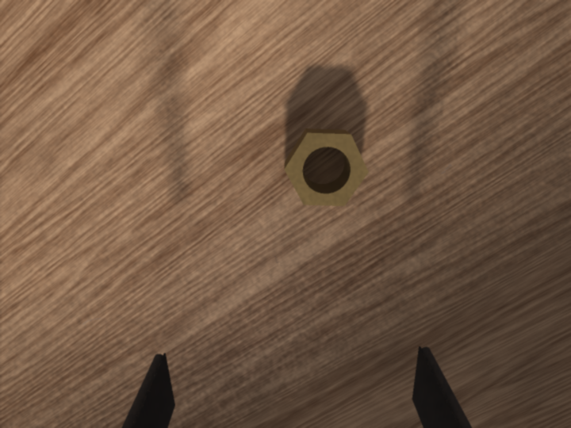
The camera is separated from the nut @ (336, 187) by 132 mm.
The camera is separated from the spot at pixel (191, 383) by 175 mm.
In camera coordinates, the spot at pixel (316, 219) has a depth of 146 mm.
